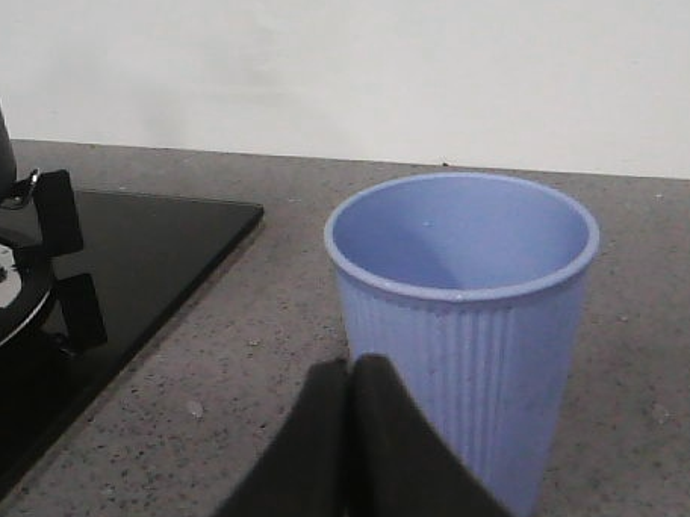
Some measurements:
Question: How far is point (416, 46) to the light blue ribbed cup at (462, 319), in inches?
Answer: 14.0

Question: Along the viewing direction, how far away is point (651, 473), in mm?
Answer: 275

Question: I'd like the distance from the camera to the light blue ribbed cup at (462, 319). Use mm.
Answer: 195

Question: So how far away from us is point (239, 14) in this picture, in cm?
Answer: 53.7

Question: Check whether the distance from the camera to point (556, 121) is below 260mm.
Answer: No.

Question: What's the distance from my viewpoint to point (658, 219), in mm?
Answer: 446

